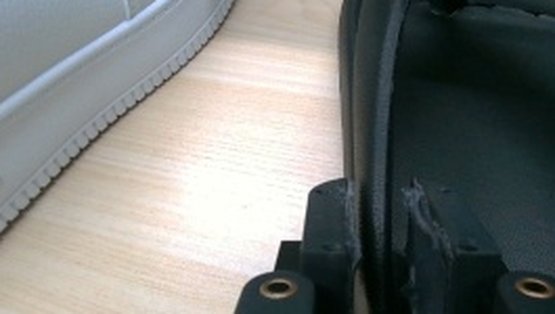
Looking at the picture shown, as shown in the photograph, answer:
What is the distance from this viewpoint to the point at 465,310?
0.222 feet

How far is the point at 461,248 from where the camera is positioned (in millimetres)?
69

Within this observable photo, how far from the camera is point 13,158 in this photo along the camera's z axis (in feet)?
0.54

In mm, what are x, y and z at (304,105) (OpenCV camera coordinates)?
(12, -21, 187)

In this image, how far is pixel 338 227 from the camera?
7.9 cm

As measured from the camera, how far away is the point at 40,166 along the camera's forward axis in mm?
174

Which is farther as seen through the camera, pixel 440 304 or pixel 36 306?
pixel 36 306

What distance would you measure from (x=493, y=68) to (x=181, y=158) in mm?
128

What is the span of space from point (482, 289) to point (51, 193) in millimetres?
160

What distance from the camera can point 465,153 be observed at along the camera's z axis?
156 mm

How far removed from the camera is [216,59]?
21.6 cm

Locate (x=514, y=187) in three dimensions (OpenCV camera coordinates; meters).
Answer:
(0.078, 0.010, 0.141)

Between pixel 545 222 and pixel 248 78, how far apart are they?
132mm

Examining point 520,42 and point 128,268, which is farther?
point 520,42

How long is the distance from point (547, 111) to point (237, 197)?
0.12m

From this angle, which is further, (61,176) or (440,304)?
(61,176)

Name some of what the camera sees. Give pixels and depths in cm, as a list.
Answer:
- sandal (545,145): 15.3 cm

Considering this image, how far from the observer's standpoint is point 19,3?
0.15 meters
